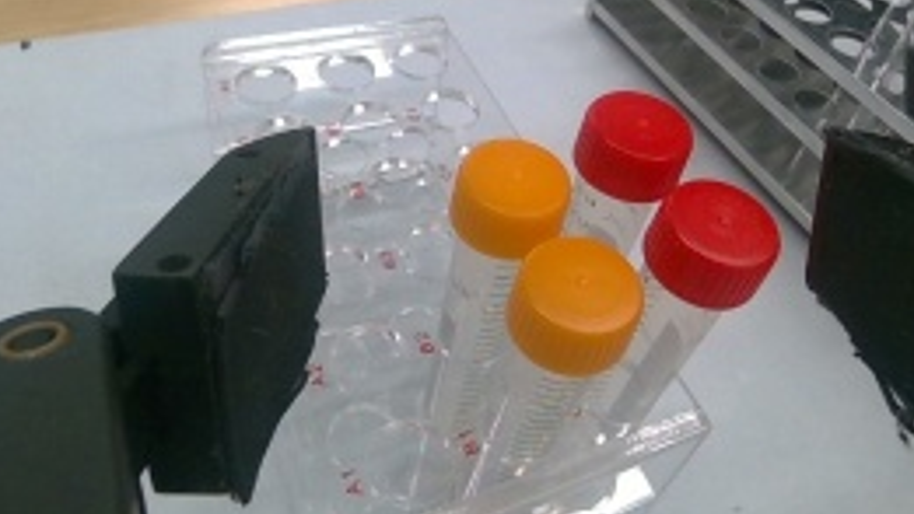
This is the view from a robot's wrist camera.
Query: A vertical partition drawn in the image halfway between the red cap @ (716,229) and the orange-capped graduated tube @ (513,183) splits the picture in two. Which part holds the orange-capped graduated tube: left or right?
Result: left
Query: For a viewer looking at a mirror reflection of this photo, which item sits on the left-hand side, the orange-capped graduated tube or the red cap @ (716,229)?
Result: the red cap
